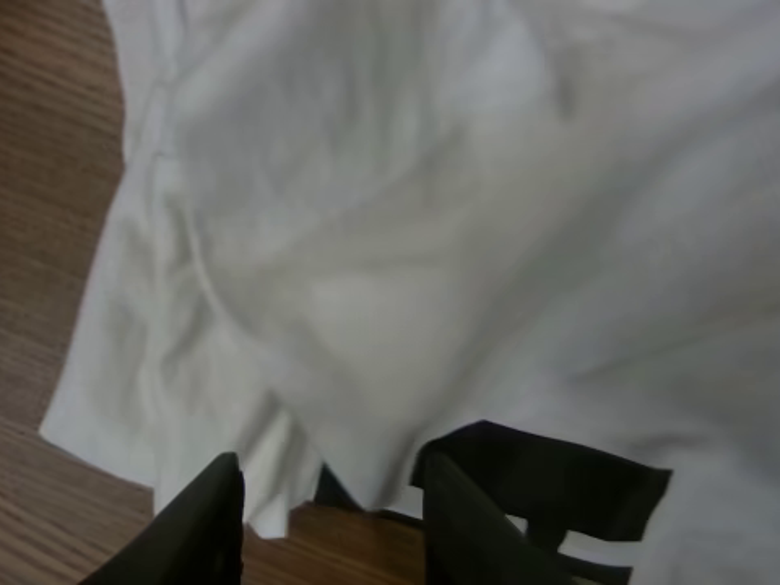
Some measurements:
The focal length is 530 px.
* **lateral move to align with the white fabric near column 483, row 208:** 35 millimetres to the right.
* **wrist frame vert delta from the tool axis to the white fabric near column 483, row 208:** 35 millimetres up.
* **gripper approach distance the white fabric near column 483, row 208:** 50 millimetres.
